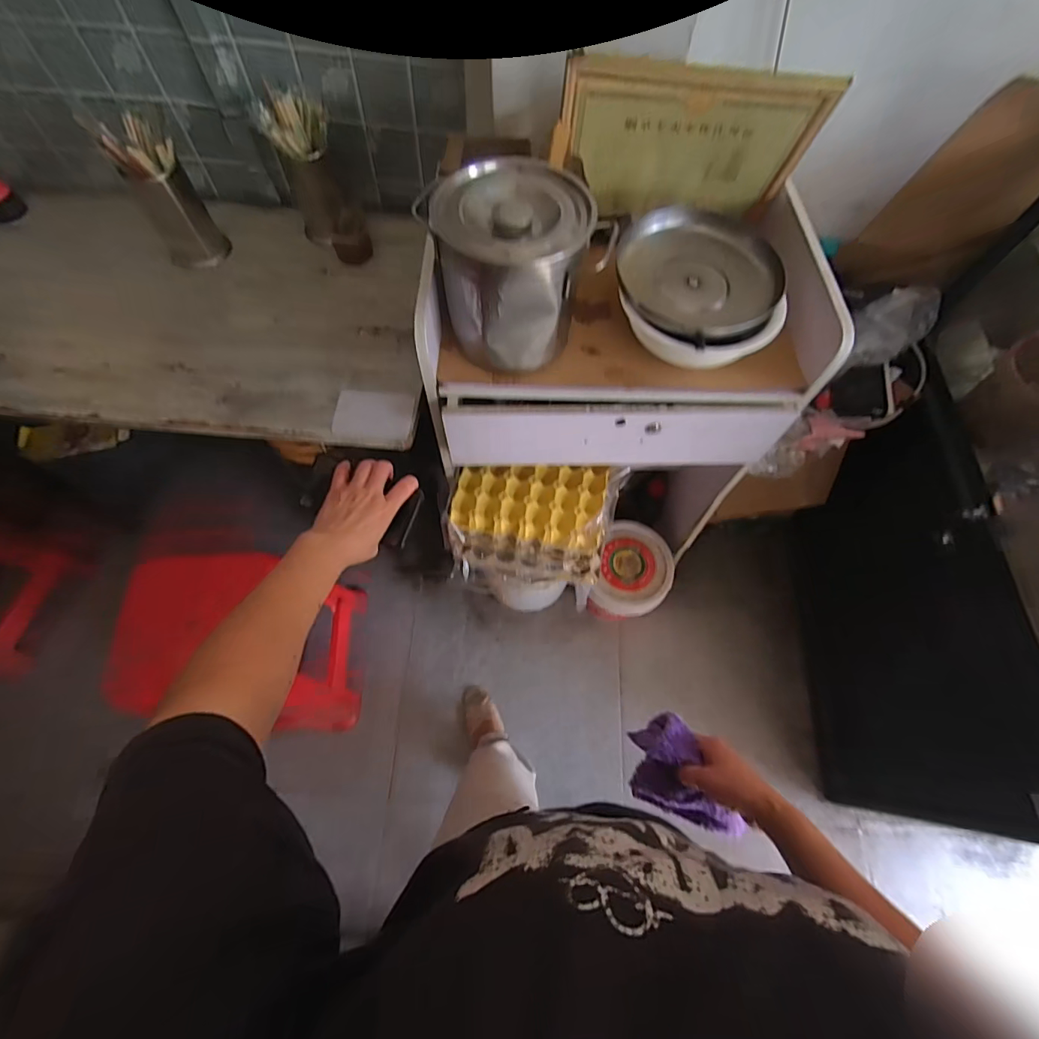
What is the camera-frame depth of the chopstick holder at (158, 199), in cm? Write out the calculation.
Opposite edges: (120, 115), (216, 265)
Real size across the line of sight ~ 32.9 cm
Size in pixels = sqrt((216 - 120)**2 + (265 - 115)**2) = 178 px
Focal length ~ 460 px
Distance = focal length * real size / size in pixels = 460 * 32.9 / 178 = 85.0 cm
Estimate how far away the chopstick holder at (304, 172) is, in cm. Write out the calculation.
Opposite edges: (265, 83), (335, 230)
Real size across the line of sight ~ 31.0 cm
Size in pixels = sqrt((335 - 265)**2 + (230 - 83)**2) = 163 px
Distance = focal length * real size / size in pixels = 460 * 31.0 / 163 = 87.5 cm
